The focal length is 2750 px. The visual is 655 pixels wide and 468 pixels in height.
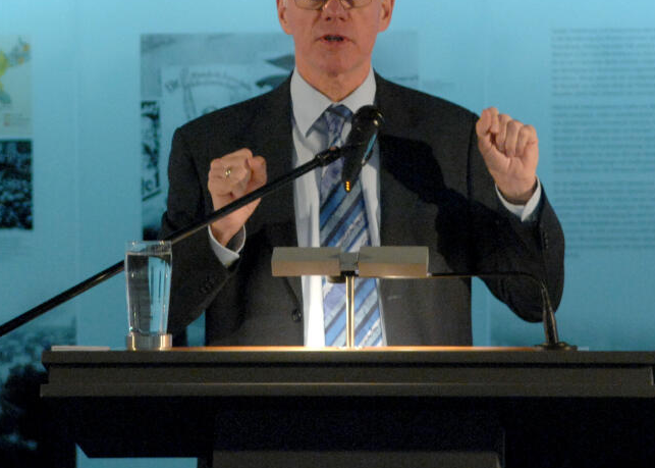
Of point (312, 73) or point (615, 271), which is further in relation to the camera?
point (615, 271)

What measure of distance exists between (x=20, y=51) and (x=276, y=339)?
5.05 m

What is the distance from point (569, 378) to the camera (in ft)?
11.9

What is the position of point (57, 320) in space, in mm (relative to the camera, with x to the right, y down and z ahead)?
(-1008, 323, 10267)

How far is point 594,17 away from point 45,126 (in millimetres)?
2111

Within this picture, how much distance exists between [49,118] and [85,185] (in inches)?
11.5

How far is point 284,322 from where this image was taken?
18.3 ft

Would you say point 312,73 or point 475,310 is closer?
point 312,73

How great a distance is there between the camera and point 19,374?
10256mm

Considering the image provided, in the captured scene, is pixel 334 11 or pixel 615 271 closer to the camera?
pixel 334 11

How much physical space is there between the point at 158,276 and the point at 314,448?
0.63 m

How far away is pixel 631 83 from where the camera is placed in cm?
1018

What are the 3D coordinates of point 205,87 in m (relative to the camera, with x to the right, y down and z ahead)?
(-0.46, -0.55, 10.28)

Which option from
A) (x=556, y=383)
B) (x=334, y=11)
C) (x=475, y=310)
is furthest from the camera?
(x=475, y=310)

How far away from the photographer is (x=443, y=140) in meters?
6.07

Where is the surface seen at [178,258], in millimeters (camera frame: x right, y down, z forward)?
(-280, 46, 5170)

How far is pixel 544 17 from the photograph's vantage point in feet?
33.6

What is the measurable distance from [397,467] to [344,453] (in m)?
0.08

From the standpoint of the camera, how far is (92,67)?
1039 centimetres

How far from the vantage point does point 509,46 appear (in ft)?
33.6

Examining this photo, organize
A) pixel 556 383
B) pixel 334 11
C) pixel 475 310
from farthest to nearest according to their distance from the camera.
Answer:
pixel 475 310 > pixel 334 11 > pixel 556 383

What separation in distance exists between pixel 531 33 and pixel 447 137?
13.8 feet

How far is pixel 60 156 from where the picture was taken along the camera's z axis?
1038 centimetres
